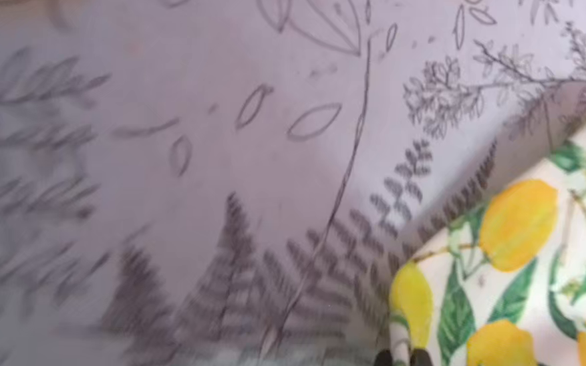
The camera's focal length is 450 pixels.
Compute the depth of the spot at (46, 148) in camera coordinates. Answer in a sentence.
It's 86 millimeters away.
Estimate the camera's range to the spot at (300, 262). Tell me briefly.
Depth: 105 millimeters.
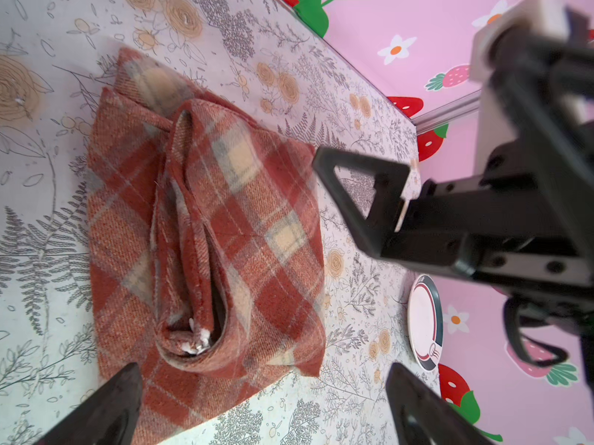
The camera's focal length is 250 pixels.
Compute the depth of the spot at (294, 96) in camera coordinates. Answer in a sentence.
It's 357 millimeters away.
Estimate the camera's range to the spot at (286, 77). Tell me briefly.
Depth: 348 millimeters.
